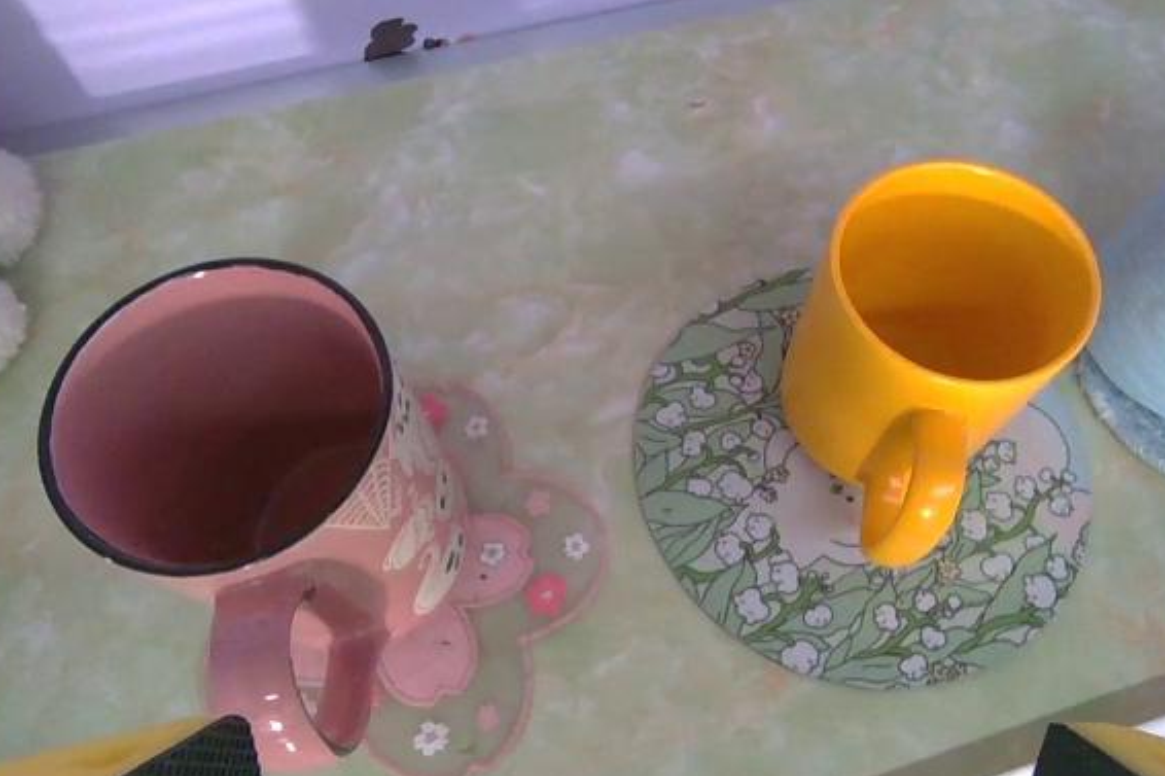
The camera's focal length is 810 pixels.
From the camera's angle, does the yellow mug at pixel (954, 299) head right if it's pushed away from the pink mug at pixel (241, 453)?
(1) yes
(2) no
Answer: 1
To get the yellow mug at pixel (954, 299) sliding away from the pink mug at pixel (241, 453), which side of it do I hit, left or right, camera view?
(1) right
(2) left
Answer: 2
